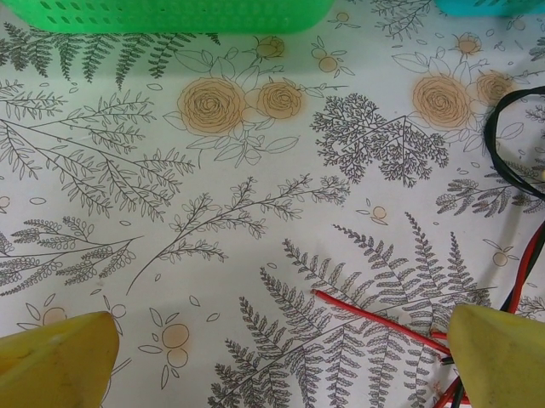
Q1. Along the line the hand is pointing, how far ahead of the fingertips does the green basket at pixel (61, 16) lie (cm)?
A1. 14

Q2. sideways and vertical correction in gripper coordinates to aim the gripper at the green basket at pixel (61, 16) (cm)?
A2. 12 left, 9 up

